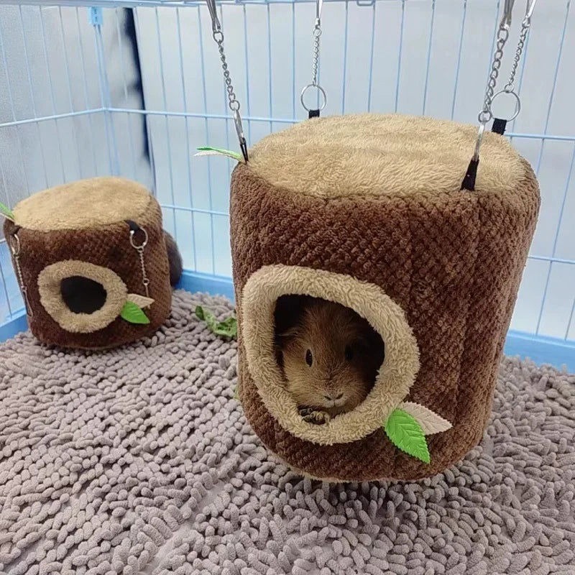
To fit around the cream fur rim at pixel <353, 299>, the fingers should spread 0.11 m.
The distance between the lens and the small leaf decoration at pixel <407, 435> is 0.58 m.
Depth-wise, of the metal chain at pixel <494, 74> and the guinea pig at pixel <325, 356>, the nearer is the metal chain.
